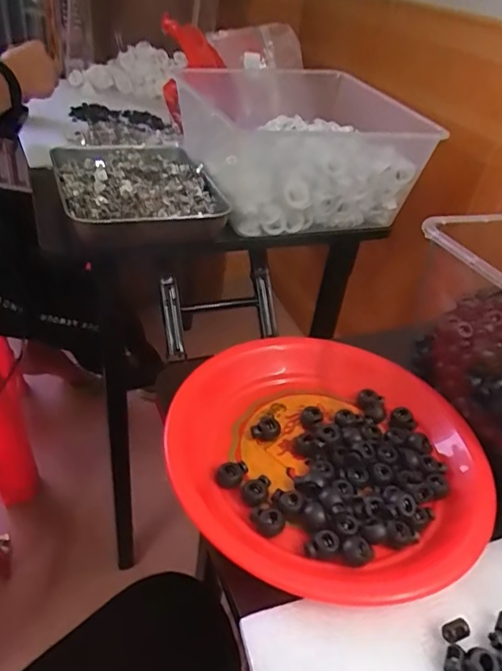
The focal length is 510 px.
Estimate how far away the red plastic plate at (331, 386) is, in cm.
37.1
